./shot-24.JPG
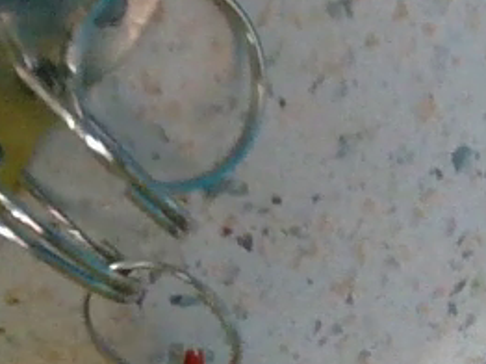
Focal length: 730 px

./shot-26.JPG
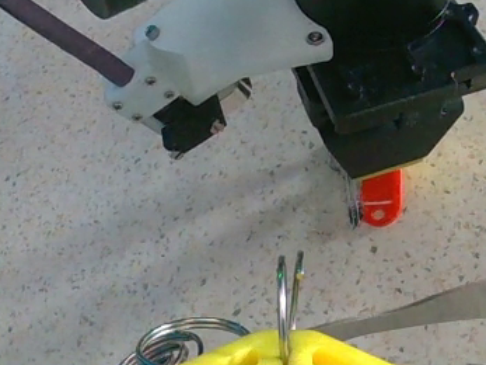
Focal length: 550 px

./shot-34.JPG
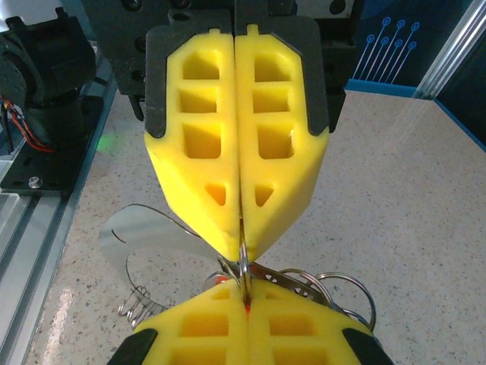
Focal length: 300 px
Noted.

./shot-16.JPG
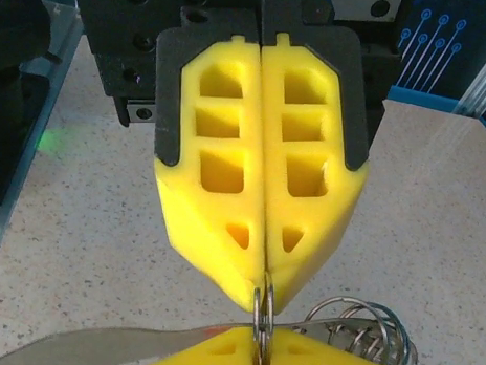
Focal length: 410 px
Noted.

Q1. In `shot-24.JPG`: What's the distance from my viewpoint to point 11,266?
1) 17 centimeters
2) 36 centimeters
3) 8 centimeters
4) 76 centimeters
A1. 3

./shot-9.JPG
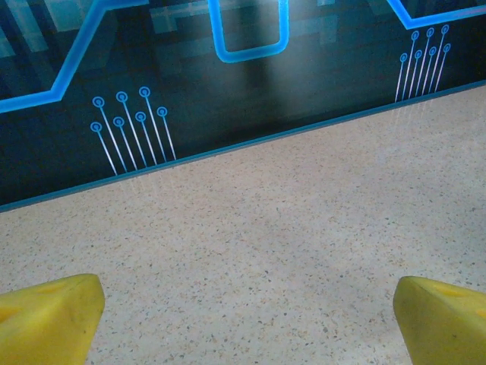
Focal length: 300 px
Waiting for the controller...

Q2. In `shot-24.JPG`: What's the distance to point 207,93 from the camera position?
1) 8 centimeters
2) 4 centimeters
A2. 1

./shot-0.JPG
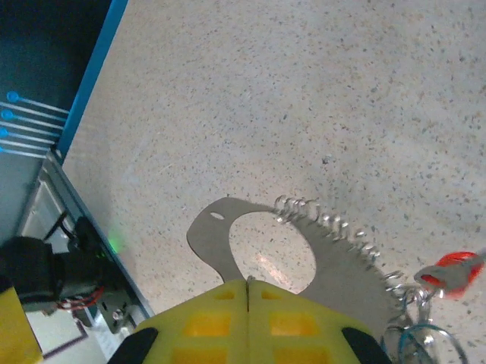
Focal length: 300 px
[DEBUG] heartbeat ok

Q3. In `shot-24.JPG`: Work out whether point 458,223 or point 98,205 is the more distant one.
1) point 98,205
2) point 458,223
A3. 2

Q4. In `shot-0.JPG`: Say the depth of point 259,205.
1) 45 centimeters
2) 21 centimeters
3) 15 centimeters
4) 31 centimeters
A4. 4

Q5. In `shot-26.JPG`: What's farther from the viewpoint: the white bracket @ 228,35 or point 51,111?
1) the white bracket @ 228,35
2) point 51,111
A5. 2

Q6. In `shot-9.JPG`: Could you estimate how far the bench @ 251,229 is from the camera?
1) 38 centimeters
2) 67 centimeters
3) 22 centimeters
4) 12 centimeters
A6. 1

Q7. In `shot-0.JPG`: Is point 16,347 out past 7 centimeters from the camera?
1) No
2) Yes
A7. 2

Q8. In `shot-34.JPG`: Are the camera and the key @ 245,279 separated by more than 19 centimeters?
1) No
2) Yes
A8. 1

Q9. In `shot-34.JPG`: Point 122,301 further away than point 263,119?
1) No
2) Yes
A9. 2

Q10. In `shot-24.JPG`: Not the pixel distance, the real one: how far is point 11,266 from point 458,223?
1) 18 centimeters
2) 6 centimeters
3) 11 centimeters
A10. 2

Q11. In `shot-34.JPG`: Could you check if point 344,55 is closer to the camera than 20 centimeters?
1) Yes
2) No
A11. 1

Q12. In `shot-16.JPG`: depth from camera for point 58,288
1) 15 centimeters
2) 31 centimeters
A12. 2

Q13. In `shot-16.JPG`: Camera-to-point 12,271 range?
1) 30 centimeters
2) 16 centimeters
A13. 1

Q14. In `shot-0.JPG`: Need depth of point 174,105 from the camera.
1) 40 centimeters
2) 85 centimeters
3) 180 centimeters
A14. 1

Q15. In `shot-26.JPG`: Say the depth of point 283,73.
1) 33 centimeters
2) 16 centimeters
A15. 1

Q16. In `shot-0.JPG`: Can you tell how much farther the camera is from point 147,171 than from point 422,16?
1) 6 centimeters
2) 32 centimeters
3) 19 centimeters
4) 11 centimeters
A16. 3

